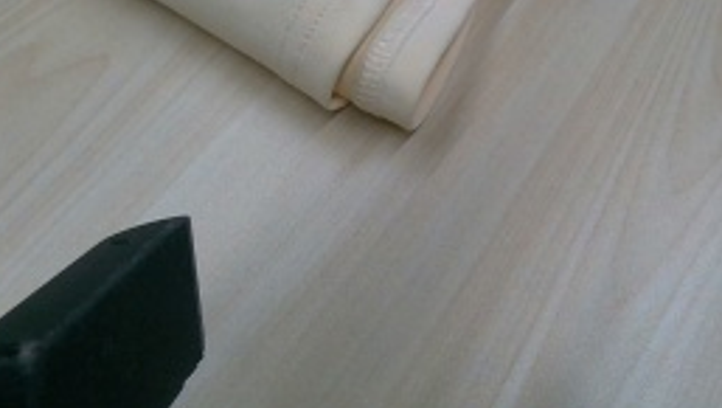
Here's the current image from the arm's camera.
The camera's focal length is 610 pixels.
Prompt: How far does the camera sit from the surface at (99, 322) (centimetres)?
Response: 7.0 cm.

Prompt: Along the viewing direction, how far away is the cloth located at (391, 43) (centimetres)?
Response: 16.6 cm.

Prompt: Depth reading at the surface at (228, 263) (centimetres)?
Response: 16.3 cm.

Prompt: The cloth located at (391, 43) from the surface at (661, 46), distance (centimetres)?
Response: 8.9 cm.

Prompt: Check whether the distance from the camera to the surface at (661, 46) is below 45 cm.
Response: Yes.

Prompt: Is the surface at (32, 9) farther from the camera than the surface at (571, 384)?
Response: Yes.

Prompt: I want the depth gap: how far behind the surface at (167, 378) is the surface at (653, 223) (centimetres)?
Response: 7.3 cm.

